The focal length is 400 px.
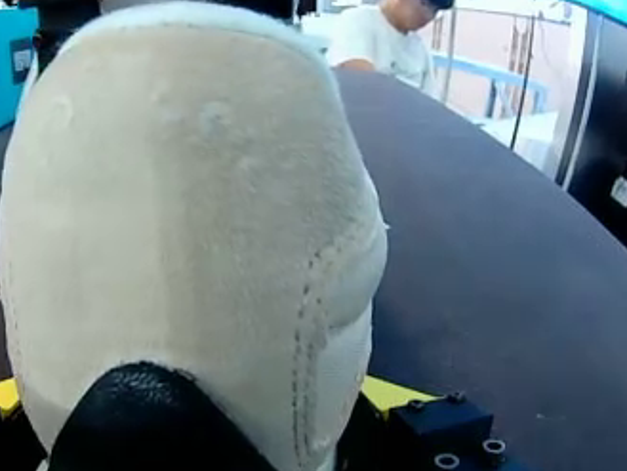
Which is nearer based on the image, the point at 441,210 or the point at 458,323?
the point at 458,323

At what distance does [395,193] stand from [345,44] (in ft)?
3.905

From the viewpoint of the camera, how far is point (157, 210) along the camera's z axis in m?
0.052

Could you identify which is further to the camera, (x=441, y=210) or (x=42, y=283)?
(x=441, y=210)

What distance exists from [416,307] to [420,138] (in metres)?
0.321

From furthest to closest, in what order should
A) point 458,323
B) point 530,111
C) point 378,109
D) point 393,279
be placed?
point 530,111, point 378,109, point 393,279, point 458,323

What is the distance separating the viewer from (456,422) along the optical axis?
0.241 feet

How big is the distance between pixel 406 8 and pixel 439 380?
1385mm

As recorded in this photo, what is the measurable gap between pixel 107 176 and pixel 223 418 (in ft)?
0.130

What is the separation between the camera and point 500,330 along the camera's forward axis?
0.625ft

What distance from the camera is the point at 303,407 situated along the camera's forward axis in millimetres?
63

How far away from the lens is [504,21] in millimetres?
3200

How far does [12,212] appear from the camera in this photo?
0.053 m

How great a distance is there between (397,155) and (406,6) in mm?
1111

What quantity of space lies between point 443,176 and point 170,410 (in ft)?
1.165

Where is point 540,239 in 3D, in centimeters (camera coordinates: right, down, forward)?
(18.7, 0.4, 28.9)

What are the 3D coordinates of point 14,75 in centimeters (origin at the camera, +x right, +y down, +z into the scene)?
(-33.1, -19.0, 34.1)

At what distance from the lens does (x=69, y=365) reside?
52 millimetres

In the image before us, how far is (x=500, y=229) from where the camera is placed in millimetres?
290

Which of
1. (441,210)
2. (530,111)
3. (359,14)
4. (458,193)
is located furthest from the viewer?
(530,111)

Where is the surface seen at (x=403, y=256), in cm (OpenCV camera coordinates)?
(5.3, 1.2, 23.5)

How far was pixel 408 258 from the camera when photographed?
0.234m
